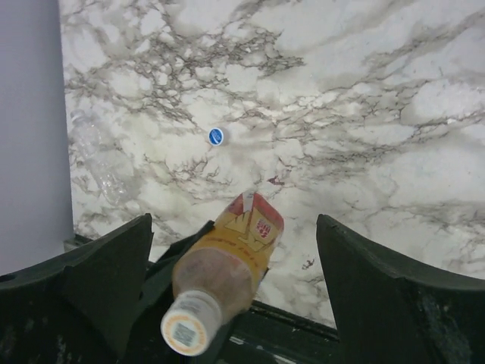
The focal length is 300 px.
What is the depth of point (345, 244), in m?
0.10
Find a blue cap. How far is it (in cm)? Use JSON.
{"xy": [216, 136], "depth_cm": 47.2}
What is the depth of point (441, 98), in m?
0.34
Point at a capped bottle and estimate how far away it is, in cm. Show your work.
Position in the image: (235, 258)
Edge pixels: (190, 248), (250, 303)
Span in pixels = sqrt((250 - 190)^2 + (303 - 248)^2) = 81 px
Physical span: about 5.8 cm
Depth = focal length * physical span / span in pixels = 300 * 5.8 / 81 = 21.5 cm
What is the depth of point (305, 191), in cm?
43.3
